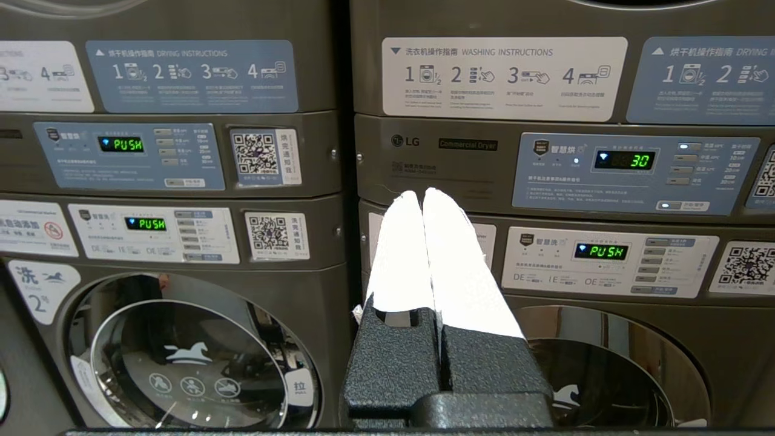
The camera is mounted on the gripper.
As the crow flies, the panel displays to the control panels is 73 cm.
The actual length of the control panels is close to 29 cm.
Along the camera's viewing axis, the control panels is 51 cm out.
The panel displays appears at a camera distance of 59 cm.
